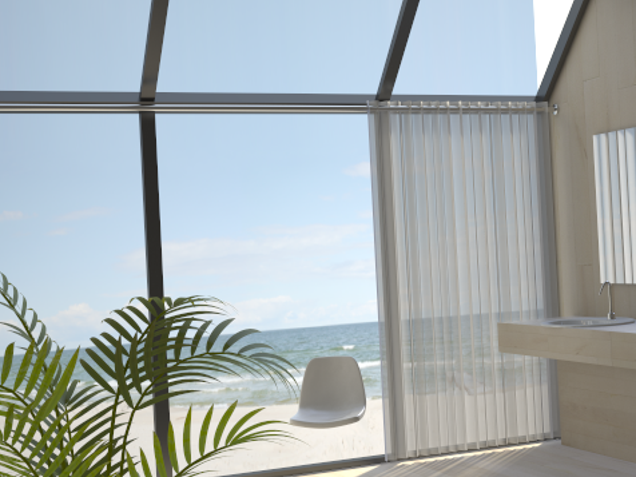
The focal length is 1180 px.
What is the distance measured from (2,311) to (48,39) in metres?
3.72

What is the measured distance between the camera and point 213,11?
17.0m

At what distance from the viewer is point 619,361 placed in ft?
18.9

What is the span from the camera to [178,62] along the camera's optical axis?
1691 cm

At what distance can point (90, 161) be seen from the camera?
1662cm

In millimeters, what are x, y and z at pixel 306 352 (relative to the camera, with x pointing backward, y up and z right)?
(-17094, -1628, -153)

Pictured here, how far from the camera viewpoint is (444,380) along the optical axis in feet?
22.7

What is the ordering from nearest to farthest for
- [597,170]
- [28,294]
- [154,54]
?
[154,54]
[597,170]
[28,294]

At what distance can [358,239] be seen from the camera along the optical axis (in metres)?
17.2

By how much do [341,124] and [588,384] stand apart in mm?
10795

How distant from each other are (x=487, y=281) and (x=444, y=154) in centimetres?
80

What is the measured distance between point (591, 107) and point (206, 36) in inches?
426

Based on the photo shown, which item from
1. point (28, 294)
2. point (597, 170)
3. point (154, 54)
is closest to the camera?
point (154, 54)

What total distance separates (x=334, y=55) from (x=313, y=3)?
2.65ft

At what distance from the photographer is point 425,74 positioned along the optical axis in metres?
17.3

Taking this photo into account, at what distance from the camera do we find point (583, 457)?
6.62 meters

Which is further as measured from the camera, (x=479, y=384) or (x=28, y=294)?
(x=28, y=294)

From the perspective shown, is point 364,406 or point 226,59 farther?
point 226,59

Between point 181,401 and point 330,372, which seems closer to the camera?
point 330,372

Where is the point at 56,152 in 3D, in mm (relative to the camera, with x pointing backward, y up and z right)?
(-16497, 1161, -3511)

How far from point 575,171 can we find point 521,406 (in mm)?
1463

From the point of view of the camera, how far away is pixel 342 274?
1716cm

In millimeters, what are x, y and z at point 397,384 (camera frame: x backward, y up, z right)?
(-6847, -843, 461)
